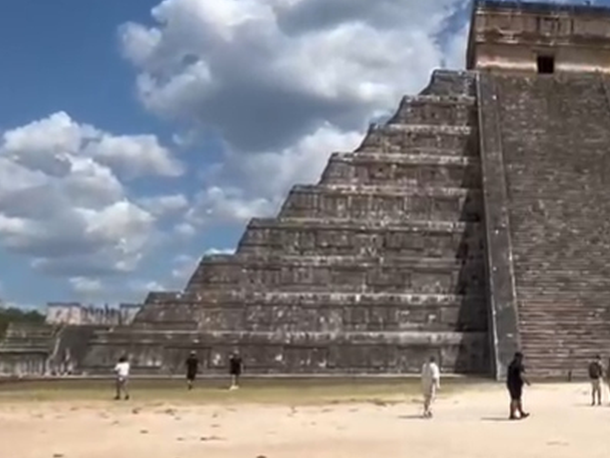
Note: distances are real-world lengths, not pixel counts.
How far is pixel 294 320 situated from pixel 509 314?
527 cm

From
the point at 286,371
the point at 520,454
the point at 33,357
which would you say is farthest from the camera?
the point at 33,357

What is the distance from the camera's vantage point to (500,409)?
1834cm

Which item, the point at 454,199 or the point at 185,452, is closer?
the point at 185,452

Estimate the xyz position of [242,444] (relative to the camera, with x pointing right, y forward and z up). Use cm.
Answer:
(-68, 1333, -241)

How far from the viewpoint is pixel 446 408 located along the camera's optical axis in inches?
742

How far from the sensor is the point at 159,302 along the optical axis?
96.0 feet

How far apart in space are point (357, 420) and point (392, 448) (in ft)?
13.1

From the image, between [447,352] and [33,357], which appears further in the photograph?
[33,357]

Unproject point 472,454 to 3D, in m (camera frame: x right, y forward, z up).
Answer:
(1.68, 11.73, -2.28)

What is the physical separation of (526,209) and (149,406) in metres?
13.7

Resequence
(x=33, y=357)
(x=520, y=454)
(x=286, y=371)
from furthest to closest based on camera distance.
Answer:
1. (x=33, y=357)
2. (x=286, y=371)
3. (x=520, y=454)

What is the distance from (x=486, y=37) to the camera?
127 feet

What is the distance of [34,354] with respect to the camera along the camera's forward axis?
3406 centimetres

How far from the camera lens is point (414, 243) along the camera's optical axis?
30.4 meters

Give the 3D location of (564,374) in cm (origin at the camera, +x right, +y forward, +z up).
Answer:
(573, 2550, -322)

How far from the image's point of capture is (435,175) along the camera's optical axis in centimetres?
3295

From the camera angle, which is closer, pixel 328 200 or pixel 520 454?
pixel 520 454

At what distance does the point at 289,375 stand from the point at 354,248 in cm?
420

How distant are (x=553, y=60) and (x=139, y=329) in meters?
17.6

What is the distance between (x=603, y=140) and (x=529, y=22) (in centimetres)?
668

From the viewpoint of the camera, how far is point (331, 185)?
31888 millimetres

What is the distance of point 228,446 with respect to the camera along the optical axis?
13230 millimetres
